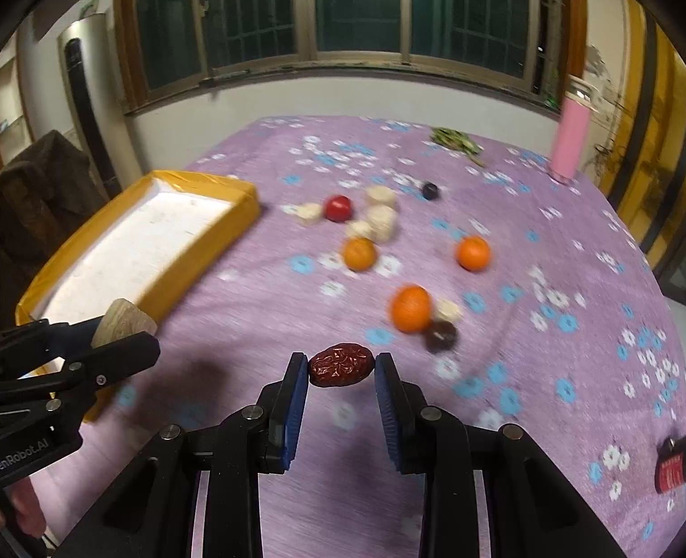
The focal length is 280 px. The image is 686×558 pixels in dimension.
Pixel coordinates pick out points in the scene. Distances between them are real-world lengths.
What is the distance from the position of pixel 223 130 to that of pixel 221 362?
157.2 cm

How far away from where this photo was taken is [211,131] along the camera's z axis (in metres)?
1.326

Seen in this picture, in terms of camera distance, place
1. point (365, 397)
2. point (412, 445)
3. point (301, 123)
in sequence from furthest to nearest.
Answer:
point (301, 123)
point (365, 397)
point (412, 445)

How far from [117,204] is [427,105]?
48.07 inches

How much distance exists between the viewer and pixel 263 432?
0.070 metres

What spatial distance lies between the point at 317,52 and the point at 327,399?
1.490 m

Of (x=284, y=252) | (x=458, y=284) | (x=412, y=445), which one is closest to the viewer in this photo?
(x=412, y=445)

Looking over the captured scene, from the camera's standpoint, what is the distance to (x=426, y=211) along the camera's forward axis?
31.7cm

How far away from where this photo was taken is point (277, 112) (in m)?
1.204

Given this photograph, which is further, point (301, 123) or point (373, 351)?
point (301, 123)

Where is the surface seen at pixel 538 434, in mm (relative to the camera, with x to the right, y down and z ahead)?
(145, 111, 141)

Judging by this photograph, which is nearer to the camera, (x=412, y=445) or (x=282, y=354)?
(x=412, y=445)

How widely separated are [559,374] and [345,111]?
132.0 centimetres

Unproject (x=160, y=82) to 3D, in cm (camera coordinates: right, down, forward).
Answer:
(-119.8, -132.9, 117.9)

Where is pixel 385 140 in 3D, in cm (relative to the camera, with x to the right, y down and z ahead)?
(8.4, -27.5, 49.4)

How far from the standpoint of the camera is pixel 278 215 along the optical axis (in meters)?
0.320

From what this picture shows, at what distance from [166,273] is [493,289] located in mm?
298

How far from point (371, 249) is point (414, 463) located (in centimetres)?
19.2

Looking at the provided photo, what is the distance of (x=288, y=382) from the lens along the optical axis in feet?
0.301

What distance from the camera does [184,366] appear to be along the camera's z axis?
18.6 centimetres

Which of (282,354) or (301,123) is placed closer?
(282,354)

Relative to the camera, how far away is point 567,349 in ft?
0.604

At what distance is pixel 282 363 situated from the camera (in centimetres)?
19.0
